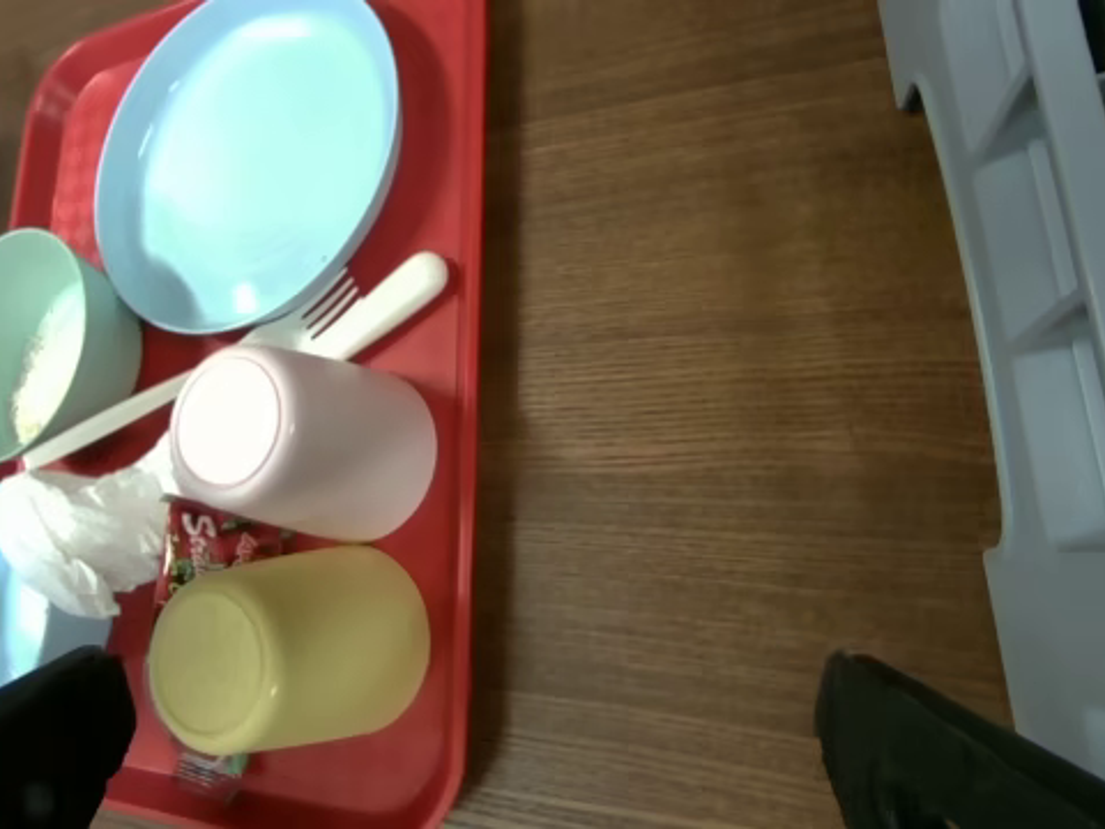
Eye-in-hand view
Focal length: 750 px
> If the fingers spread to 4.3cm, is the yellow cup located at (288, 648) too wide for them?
Yes
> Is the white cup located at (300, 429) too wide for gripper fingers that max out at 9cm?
No
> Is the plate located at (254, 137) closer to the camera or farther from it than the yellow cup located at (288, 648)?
Farther
